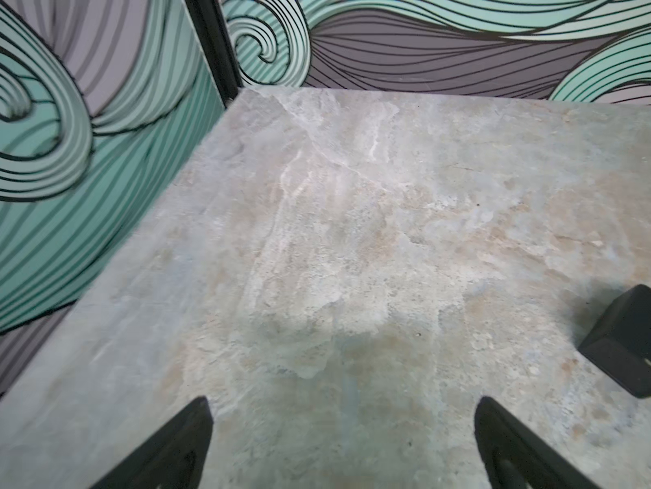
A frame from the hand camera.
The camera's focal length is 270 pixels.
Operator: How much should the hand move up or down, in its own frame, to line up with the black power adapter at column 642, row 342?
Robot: down by 21 millimetres
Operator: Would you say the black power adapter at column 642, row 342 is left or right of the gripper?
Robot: right
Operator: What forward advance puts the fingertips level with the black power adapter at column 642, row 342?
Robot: 50 millimetres
